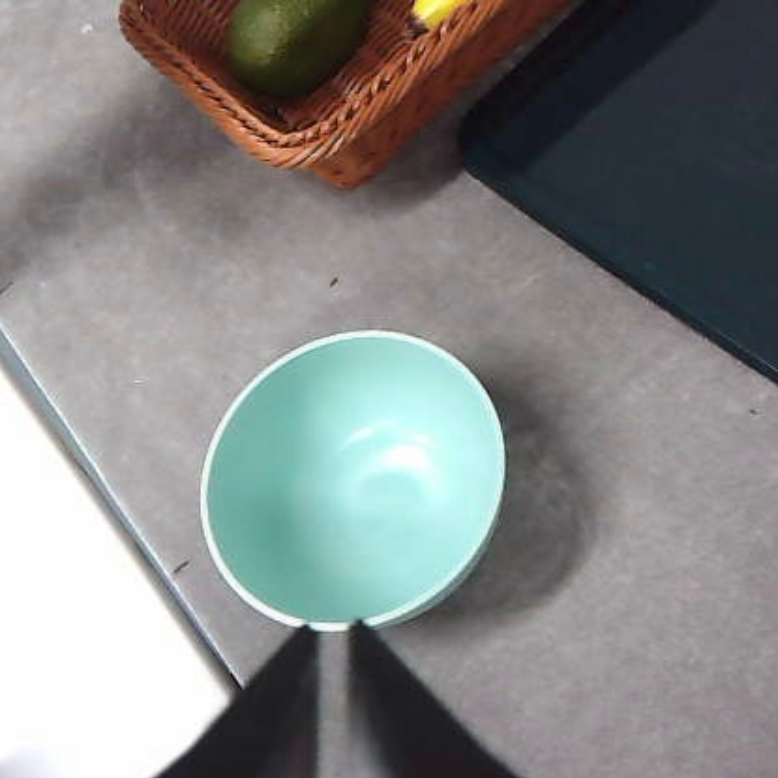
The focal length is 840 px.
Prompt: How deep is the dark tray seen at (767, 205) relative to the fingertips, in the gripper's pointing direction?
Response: 26.7 cm

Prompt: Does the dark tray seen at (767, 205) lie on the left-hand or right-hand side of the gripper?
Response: right

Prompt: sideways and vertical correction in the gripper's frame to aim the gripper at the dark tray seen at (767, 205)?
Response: right 18.5 cm; up 3.8 cm

